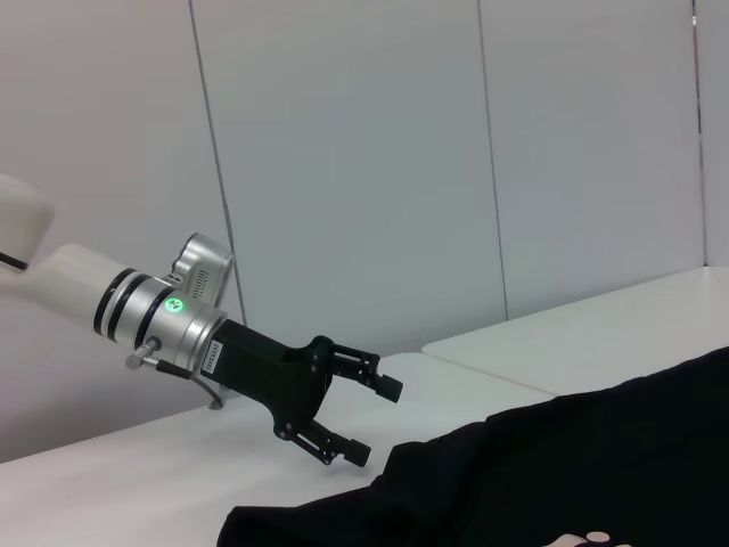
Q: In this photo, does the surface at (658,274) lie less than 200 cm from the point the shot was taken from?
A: Yes.
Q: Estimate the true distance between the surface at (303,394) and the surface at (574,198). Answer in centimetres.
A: 66.4
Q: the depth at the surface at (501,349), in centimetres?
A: 87.2
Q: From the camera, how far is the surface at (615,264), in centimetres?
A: 110.3
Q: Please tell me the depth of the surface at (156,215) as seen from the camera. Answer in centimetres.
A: 81.6
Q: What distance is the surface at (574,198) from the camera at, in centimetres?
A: 105.3
